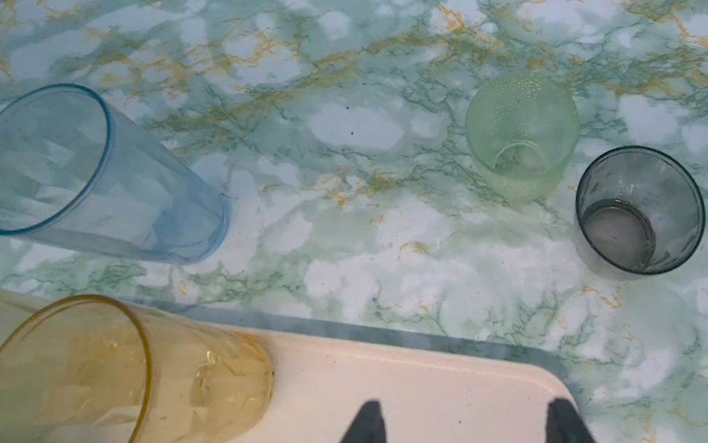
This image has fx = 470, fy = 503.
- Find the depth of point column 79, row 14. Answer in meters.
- 0.539 m
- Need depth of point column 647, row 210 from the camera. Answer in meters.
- 0.304 m
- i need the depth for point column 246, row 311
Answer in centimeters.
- 39.4 cm
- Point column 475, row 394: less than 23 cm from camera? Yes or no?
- No
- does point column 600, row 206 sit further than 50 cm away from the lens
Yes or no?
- No
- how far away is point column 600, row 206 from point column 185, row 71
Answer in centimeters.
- 39.3 cm
